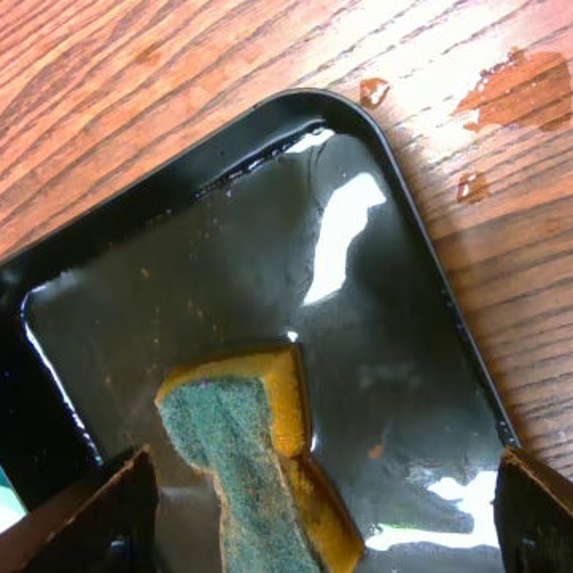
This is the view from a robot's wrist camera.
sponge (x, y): [242, 454]
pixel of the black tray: [137, 272]
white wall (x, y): no white wall in view
